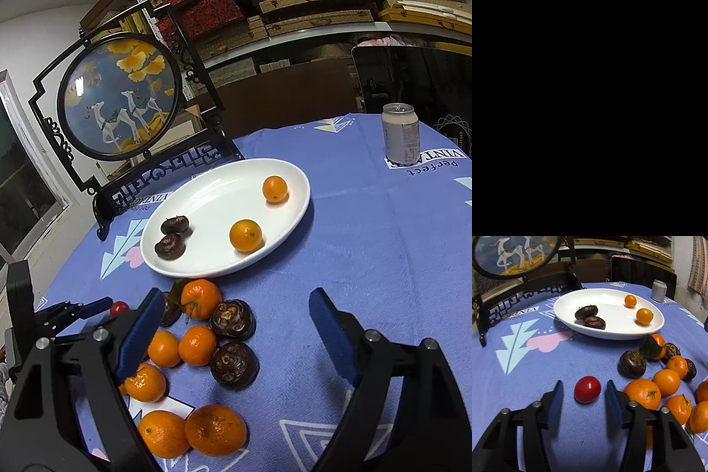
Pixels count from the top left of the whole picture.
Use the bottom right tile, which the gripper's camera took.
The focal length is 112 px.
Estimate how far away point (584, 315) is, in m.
0.196
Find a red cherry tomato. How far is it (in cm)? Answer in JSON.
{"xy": [588, 389], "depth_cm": 11.0}
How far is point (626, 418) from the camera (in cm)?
6.4
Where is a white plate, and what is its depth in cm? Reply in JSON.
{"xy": [566, 298], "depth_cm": 26.9}
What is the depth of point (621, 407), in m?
0.075
